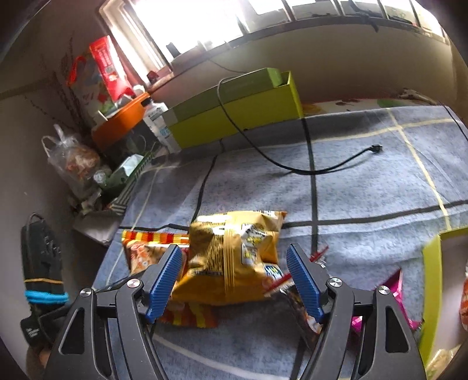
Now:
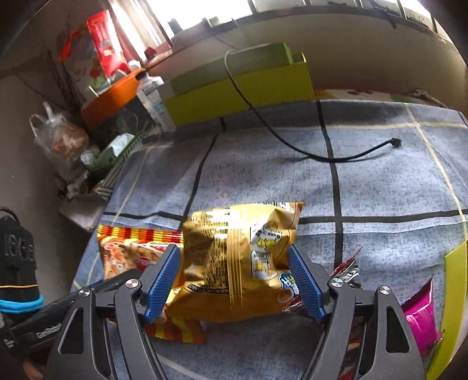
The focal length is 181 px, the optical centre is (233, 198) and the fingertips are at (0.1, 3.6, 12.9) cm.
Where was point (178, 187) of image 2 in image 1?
[185, 203]
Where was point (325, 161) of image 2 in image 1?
[307, 174]
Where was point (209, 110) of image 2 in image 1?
[209, 132]
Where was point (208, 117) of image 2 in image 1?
[209, 140]
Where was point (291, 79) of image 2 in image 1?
[277, 101]
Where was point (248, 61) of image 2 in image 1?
[238, 88]
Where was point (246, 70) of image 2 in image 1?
[236, 97]
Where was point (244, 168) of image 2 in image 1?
[238, 185]
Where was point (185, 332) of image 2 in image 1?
[199, 318]
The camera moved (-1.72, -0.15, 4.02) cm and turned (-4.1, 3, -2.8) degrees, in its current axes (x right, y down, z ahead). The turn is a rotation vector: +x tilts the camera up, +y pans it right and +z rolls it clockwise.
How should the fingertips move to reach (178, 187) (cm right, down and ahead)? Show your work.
Same point in image 1: (185, 203)
Lens distortion: small
Without the rotation = (185, 203) rotated by (4.1, -3, 2.8) degrees = (175, 187)
Shift in x = 175 - 178 = -3 px, too small to triangulate
Depth ≈ 23.5 cm
Right of the camera ≈ -7.4 cm
Down from the camera ≈ -1.5 cm
From the fingertips = (right, down, depth) - fingertips = (-7.4, -1.5, 23.5) - (0.1, 3.6, 12.9) = (-7.5, -5.1, 10.6) cm
Between the fingers? no
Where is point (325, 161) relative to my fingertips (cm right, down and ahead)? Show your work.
Same point in image 1: (307, 174)
Lens distortion: too large to triangulate
Depth ≈ 17.7 cm
Right of the camera ≈ 10.2 cm
Down from the camera ≈ -4.1 cm
From the fingertips = (right, down, depth) - fingertips = (10.2, -4.1, 17.7) - (0.1, 3.6, 12.9) = (10.1, -7.7, 4.8) cm
Between the fingers? no
